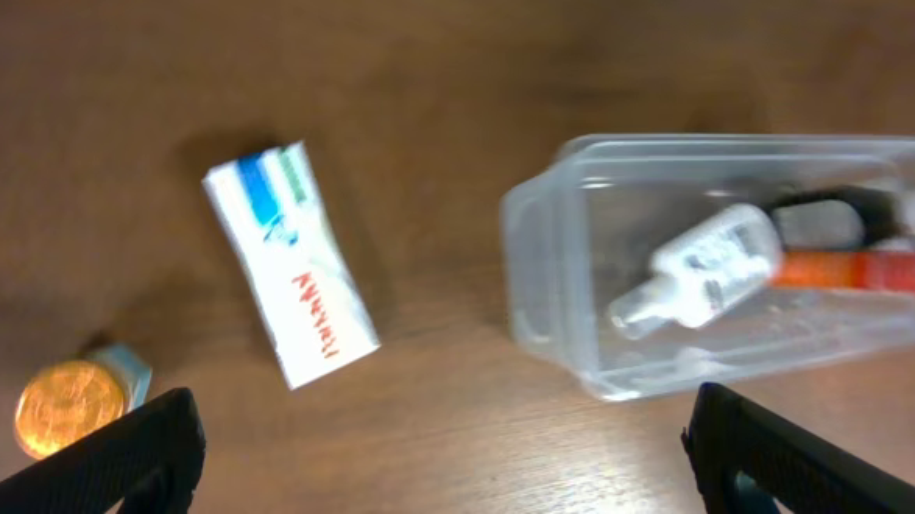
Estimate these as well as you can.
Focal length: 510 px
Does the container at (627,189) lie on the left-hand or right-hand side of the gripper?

Right.

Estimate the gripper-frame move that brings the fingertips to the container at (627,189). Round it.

Right by 0.13 m; down by 0.06 m; forward by 0.28 m.

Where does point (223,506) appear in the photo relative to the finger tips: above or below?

Below.

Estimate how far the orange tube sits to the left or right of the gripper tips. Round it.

Right by 0.28 m.

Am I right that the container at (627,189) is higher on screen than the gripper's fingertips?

Yes.

